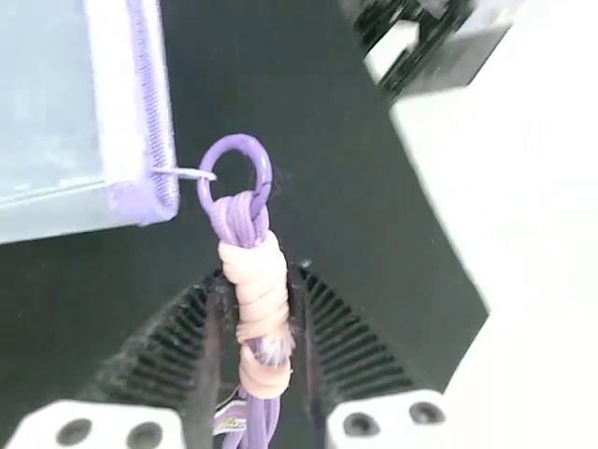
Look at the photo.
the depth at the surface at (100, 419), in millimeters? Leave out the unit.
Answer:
73
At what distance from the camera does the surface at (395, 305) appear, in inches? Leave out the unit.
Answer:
16.9
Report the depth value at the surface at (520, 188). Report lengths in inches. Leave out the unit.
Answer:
28.1
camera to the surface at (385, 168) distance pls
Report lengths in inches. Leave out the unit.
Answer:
15.8
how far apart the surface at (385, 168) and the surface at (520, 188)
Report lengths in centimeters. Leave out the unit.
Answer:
43.1
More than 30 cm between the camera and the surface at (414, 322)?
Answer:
yes
